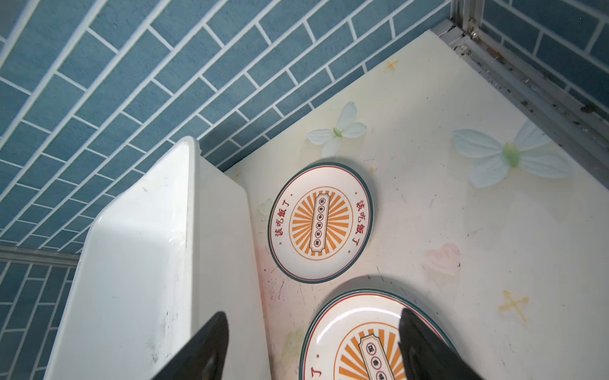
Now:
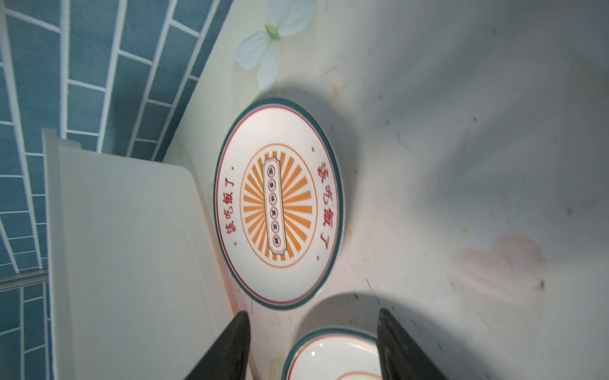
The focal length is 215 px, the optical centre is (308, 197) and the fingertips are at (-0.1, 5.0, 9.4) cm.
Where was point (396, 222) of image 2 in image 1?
[396, 236]
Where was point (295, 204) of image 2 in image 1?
[337, 221]
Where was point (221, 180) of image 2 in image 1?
[280, 200]
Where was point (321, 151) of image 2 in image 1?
[361, 194]
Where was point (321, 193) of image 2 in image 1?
[357, 216]
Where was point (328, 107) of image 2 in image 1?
[367, 175]
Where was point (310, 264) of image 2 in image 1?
[342, 256]
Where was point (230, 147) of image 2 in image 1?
[294, 182]
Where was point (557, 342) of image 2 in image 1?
[465, 291]
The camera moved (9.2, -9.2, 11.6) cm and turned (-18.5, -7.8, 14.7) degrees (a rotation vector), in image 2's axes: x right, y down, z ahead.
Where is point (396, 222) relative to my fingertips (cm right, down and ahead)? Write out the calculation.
Match in image 1: (396, 236)
Lens distortion: small
Without the rotation = (396, 236) rotated by (18.5, 7.8, -14.7) degrees = (432, 137)
Shift in y = 137 - 222 = -85 px
Pixels from centre = 137 - 197 = -60 px
Depth = (focal length · move down - pixels from centre · move ahead) / shift = (215 · (-9.2) - (-60) · 11.6) / (-85) = (-1978 - (-696)) / (-85) = -1282 / (-85) = 15.1 cm
Right of the camera ≈ 6.1 cm
Down from the camera ≈ 1.6 cm
From the fingertips = (right, down, depth) - fingertips = (6.1, 1.6, 15.1) - (-0.1, 5.0, 9.4) = (6.2, -3.4, 5.7) cm
Between the fingers? no
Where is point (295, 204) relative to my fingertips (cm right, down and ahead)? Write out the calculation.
Match in image 1: (337, 221)
Lens distortion: small
Without the rotation = (337, 221) rotated by (18.5, 7.8, -14.7) degrees = (365, 138)
Shift in x = 365 - 295 = 70 px
Pixels from centre = 365 - 308 = 57 px
Depth = (focal length · move right - pixels from centre · move ahead) / shift = (215 · 9.2 - 57 · 11.6) / 70 = (1978 - 661.2) / 70 = 1316.8 / 70 = 18.8 cm
Right of the camera = (x - centre x) · depth / focal length = (295 - 308) · 18.8 / 215 = -1.1 cm
Down from the camera = (y - centre y) · depth / focal length = (204 - 197) · 18.8 / 215 = 0.6 cm
From the fingertips = (right, down, depth) - fingertips = (-1.1, 0.6, 18.8) - (-0.1, 5.0, 9.4) = (-1.0, -4.4, 9.4) cm
Between the fingers? no
